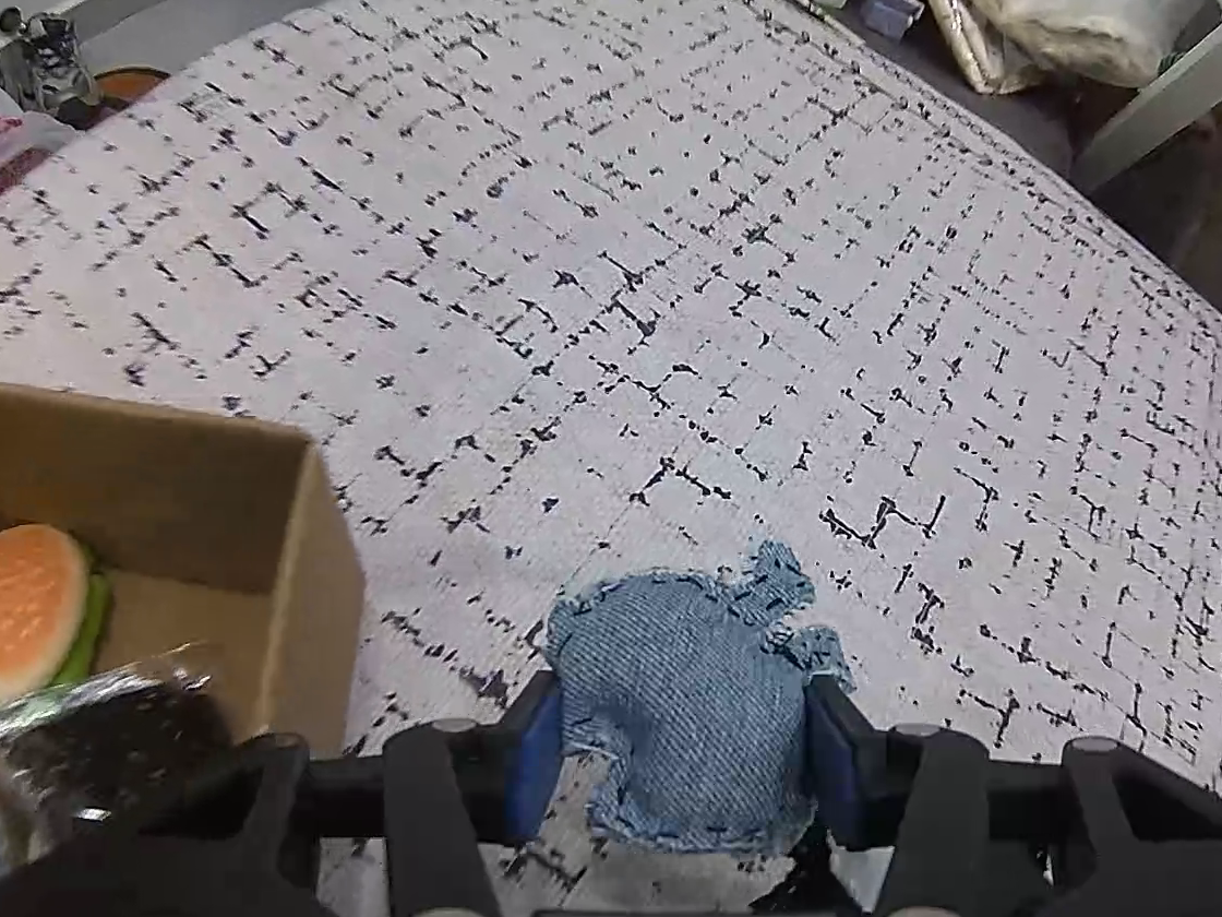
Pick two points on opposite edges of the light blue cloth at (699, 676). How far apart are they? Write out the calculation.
True size ≈ 5.3 cm
Opposite edges: (674, 573), (742, 852)
Size in the image = sqrt((742 - 674)^2 + (852 - 573)^2) = 287 px
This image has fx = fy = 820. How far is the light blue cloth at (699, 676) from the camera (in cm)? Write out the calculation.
Distance = focal length * true size / size in the image = 820 * 5.3 / 287 = 15.1 cm
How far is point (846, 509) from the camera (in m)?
0.32
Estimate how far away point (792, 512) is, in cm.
30.8
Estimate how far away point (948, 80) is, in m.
0.62
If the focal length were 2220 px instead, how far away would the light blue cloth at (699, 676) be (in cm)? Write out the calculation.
Distance = focal length * true size / size in the image = 2220 * 5.3 / 287 = 41.0 cm
